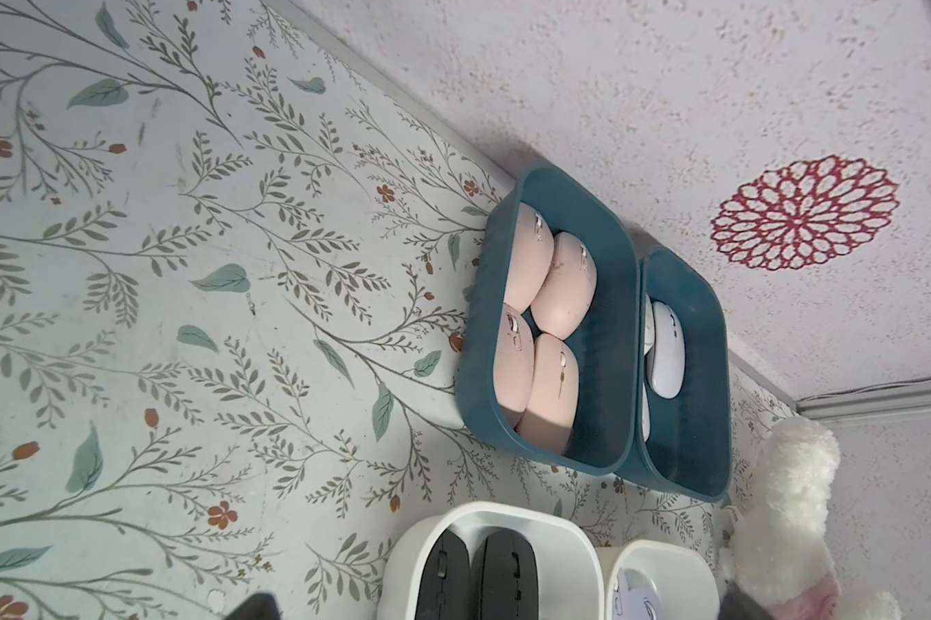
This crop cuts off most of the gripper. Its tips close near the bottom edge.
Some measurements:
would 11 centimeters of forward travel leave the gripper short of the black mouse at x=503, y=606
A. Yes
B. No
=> A
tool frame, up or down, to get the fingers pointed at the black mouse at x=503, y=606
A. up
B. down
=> B
